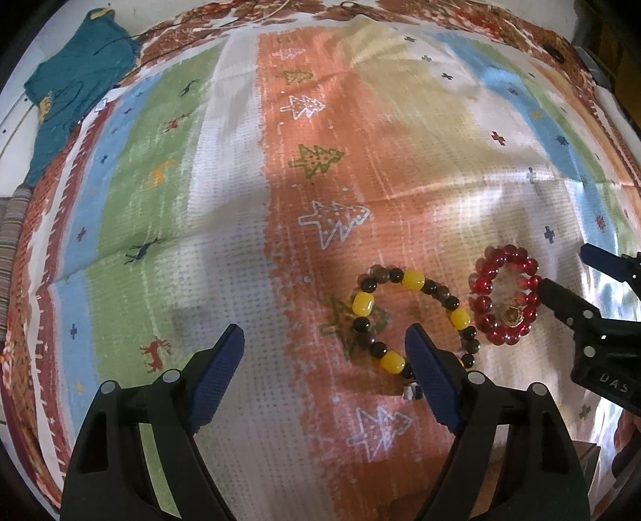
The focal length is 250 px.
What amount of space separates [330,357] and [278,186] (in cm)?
12.2

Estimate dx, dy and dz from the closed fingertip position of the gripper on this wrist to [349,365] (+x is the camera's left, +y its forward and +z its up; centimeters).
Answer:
(-1.4, 0.2, -2.3)

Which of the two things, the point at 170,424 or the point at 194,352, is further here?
the point at 194,352

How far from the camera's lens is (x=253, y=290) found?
0.143 metres

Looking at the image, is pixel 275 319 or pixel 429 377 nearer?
pixel 429 377

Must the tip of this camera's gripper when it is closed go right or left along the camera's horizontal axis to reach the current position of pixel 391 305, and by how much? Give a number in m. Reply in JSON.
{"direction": "right", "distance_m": 0.041}

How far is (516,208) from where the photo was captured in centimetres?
15.7

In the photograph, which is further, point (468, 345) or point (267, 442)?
point (468, 345)

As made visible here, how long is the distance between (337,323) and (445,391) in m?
0.080

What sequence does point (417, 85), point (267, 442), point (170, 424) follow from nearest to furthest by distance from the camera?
1. point (170, 424)
2. point (267, 442)
3. point (417, 85)

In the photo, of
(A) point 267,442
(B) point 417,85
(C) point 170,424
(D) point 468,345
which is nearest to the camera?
(C) point 170,424

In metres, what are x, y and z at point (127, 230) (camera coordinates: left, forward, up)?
(0.174, 0.164, 0.030)

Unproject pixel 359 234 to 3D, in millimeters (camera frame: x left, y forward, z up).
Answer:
(-21, 149, 18)

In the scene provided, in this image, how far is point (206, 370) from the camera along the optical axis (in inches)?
3.02

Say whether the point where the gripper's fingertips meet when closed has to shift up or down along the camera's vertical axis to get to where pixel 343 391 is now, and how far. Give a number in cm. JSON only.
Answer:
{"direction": "down", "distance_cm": 3.8}

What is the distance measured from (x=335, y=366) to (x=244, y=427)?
6.7cm

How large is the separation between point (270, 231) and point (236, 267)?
0.030 metres

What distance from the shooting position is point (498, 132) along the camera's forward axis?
0.184 metres

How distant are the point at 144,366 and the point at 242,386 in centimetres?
8.2

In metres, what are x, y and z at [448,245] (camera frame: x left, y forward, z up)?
(-0.085, 0.154, 0.013)

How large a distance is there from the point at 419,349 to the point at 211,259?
127 millimetres

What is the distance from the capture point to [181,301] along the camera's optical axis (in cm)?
13.7

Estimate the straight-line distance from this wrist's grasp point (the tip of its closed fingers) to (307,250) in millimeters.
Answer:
47

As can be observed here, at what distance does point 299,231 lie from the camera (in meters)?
0.145

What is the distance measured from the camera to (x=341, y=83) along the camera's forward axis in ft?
0.693

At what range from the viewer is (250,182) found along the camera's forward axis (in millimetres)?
175

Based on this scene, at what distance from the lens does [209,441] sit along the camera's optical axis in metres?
0.112
